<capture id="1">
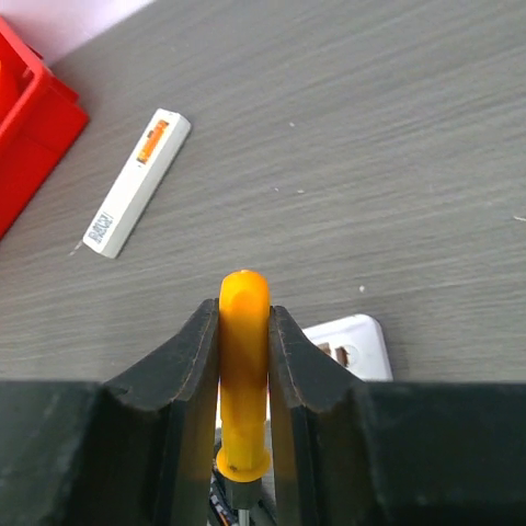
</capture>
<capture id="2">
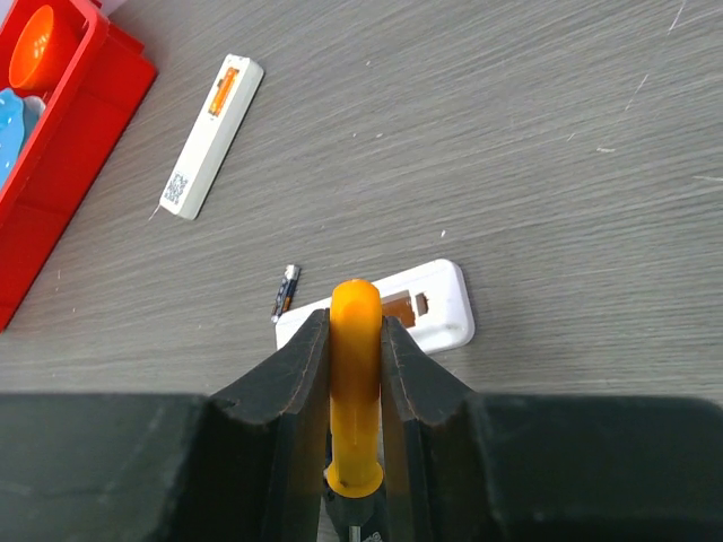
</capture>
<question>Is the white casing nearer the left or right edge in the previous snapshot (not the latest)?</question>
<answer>left</answer>
